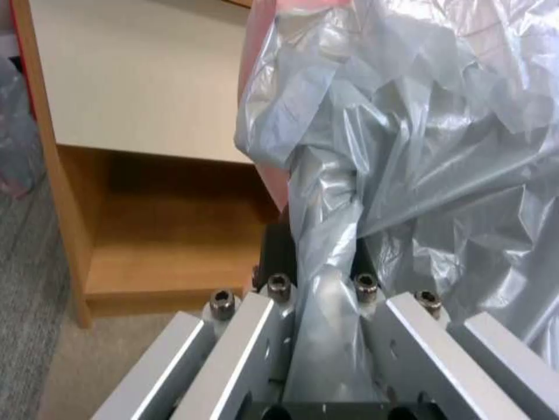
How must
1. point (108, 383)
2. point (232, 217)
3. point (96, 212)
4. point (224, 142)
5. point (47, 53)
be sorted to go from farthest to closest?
1. point (232, 217)
2. point (96, 212)
3. point (108, 383)
4. point (224, 142)
5. point (47, 53)

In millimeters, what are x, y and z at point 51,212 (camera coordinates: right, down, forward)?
(-480, 5, 592)

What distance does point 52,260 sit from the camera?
530 mm

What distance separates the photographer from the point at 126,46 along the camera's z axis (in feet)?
0.93

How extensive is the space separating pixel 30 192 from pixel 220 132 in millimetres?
520

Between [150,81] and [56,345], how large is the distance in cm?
36.9

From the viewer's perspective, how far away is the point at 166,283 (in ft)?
1.62

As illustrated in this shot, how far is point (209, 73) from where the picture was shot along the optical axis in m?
0.32

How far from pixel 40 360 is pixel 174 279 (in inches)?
8.25

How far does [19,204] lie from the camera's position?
576 millimetres

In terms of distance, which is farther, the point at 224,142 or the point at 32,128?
the point at 32,128

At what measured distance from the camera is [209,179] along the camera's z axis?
699mm

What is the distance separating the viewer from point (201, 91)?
32.7 cm

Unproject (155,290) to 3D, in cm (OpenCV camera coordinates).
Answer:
(-21.1, 10.3, 48.1)

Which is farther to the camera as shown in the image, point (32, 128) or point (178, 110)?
point (32, 128)

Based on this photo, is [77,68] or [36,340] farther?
[36,340]

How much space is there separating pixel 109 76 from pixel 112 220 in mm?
308

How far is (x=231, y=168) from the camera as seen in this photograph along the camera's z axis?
29.55 inches

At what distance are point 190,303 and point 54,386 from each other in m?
0.21

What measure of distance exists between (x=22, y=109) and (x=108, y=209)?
1.254ft

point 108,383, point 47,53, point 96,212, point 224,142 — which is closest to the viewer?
point 47,53

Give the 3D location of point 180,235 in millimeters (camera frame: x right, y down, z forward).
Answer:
(-199, 38, 569)

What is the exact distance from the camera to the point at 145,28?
10.99 inches
